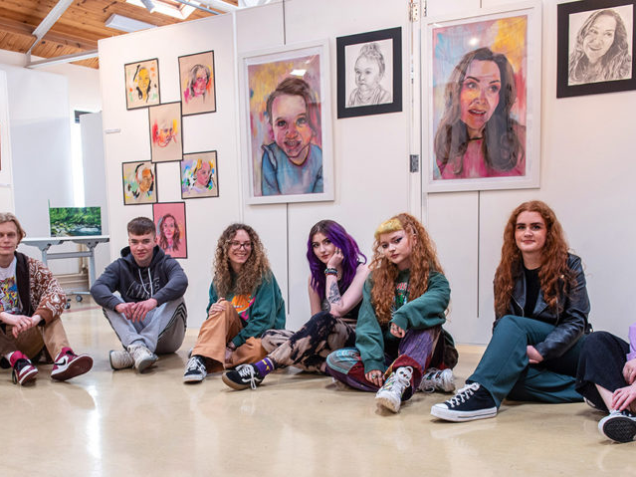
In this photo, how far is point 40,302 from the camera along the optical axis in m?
3.62

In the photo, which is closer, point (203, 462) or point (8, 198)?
point (203, 462)

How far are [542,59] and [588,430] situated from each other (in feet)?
7.67

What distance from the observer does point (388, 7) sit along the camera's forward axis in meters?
4.17

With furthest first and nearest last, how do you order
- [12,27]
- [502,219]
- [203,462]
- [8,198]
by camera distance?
1. [12,27]
2. [8,198]
3. [502,219]
4. [203,462]

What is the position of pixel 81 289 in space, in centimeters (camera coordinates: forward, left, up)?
(866, 363, -78)

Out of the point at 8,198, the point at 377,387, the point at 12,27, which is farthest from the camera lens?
the point at 12,27

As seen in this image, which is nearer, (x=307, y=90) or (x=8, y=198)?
(x=307, y=90)

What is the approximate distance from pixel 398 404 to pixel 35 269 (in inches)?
99.0

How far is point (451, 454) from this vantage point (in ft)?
7.36

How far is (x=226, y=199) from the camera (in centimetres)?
480

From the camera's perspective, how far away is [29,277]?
12.0 ft

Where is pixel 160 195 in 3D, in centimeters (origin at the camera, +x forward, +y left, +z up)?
(504, 139, 38)

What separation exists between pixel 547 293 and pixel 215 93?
10.1ft

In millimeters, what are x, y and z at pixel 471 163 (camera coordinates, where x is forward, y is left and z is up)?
(3977, -1017, 499)

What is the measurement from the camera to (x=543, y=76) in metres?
3.81

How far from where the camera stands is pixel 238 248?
12.3ft

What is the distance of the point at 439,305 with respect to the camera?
118 inches

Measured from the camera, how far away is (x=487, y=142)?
3923 millimetres

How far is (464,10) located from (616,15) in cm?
89

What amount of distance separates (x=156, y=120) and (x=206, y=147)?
58 cm

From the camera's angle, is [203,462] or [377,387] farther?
[377,387]

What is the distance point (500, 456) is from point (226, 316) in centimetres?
183
